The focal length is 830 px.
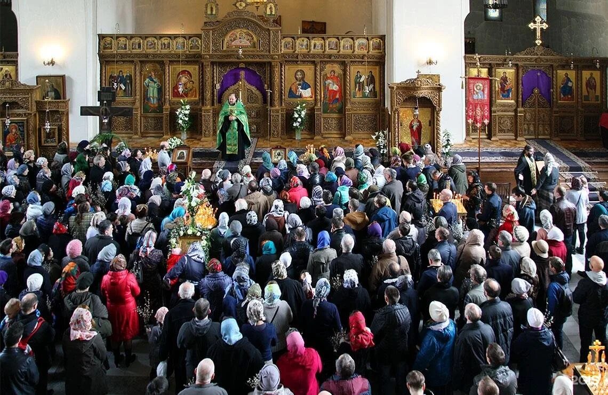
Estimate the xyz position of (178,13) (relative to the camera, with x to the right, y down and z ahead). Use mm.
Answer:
(-4335, -6368, 28766)

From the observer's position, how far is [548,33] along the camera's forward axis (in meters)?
28.9

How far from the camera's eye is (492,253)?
1031cm

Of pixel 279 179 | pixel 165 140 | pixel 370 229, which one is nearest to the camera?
pixel 370 229

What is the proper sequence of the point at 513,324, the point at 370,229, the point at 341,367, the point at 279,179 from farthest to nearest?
the point at 279,179, the point at 370,229, the point at 513,324, the point at 341,367

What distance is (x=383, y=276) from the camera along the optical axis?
1027 centimetres

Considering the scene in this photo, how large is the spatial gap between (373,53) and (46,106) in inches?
379

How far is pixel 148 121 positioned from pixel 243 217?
549 inches

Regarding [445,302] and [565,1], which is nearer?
[445,302]

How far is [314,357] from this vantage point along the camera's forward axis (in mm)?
8281

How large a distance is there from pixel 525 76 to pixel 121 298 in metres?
18.2

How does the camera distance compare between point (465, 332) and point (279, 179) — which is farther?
point (279, 179)

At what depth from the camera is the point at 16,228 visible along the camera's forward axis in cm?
1288

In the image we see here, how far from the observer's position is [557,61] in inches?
988

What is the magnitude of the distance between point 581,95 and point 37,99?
629 inches

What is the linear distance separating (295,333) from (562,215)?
7.35m

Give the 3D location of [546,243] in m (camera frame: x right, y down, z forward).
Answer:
(3.09, 0.59, 10.59)

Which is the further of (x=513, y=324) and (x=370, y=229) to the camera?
(x=370, y=229)

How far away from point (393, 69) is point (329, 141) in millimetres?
2856

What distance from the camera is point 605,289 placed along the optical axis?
32.3 feet

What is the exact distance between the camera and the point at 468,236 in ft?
36.0

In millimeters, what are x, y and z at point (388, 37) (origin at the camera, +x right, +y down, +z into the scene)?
(2530, -4828, 25000)

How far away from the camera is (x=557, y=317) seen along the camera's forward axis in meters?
10.1
